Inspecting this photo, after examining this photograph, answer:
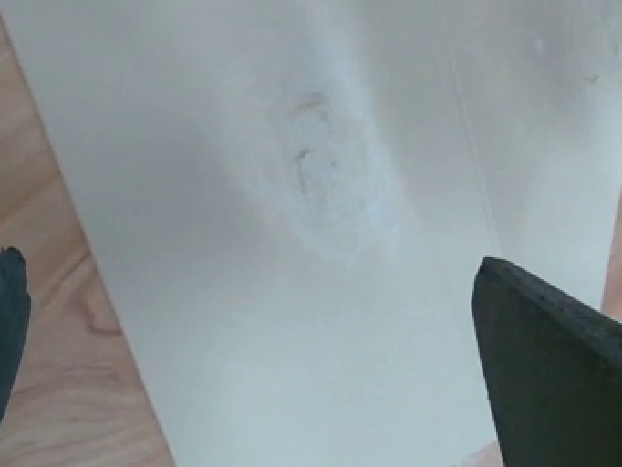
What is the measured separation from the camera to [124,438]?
196mm

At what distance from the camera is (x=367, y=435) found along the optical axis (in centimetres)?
22.9

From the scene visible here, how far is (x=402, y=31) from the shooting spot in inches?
8.24

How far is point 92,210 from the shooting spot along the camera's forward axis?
7.11 inches

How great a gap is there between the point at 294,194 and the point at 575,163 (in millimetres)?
96

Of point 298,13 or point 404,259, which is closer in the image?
point 298,13

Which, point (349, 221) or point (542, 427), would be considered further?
point (349, 221)

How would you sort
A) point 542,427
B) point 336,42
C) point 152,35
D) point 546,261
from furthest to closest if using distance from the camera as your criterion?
1. point 546,261
2. point 336,42
3. point 152,35
4. point 542,427

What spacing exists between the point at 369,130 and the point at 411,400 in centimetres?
8.0

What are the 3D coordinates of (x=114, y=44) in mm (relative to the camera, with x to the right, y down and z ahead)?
(-45, -43, 175)

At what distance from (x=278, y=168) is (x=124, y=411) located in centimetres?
7.1

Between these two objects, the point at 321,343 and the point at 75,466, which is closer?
the point at 75,466

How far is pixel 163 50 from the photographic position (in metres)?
0.181

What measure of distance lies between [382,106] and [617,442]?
5.12 inches

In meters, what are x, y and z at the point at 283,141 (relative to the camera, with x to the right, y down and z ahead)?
(-0.007, -0.024, 0.200)

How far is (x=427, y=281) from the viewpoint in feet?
0.750

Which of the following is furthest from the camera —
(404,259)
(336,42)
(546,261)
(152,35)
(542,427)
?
(546,261)

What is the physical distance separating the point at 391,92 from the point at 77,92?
0.083 metres

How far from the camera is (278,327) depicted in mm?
209

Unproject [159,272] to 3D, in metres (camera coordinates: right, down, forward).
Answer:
(-0.037, 0.009, 0.191)

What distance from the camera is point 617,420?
0.096 m

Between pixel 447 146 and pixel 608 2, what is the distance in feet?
0.234

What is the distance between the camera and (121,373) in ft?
0.631
